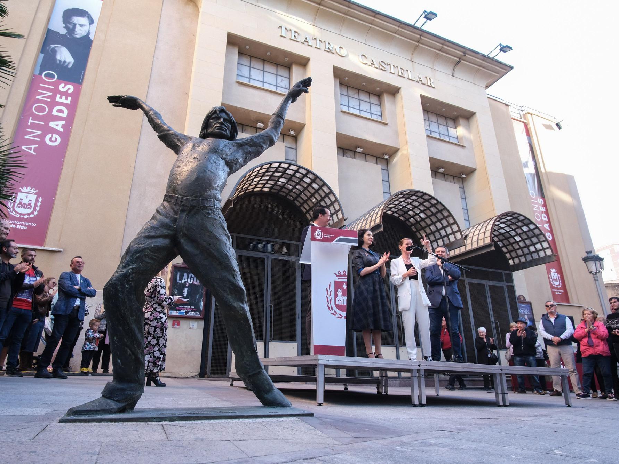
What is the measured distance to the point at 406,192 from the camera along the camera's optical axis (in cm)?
1270

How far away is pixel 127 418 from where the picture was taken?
235 centimetres

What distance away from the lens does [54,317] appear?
6.72 m

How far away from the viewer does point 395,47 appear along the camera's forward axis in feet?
57.9

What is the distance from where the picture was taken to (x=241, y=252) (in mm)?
12150

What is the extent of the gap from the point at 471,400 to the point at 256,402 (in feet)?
12.4

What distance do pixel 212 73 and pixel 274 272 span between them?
21.7 feet

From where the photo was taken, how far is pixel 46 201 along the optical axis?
423 inches

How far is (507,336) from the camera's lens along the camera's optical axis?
34.6 feet

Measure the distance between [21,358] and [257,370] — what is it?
302 inches

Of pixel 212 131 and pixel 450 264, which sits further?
pixel 450 264

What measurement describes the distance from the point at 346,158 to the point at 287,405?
13036mm

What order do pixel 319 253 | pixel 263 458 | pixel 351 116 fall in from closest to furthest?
pixel 263 458 < pixel 319 253 < pixel 351 116

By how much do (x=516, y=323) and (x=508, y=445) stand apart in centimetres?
832

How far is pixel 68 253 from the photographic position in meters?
10.5

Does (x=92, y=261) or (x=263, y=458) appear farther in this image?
(x=92, y=261)

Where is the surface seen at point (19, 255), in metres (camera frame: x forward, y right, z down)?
(10.24, -7.18, 0.59)

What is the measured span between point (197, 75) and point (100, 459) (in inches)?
511

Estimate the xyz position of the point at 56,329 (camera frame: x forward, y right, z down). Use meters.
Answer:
(6.73, -4.12, 1.59)

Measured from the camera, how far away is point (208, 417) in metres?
2.53

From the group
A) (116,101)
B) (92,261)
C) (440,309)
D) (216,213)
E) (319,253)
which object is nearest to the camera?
(216,213)

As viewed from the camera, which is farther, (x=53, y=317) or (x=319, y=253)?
(x=53, y=317)

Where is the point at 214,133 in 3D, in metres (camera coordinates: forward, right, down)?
(3.55, -0.82, -0.85)
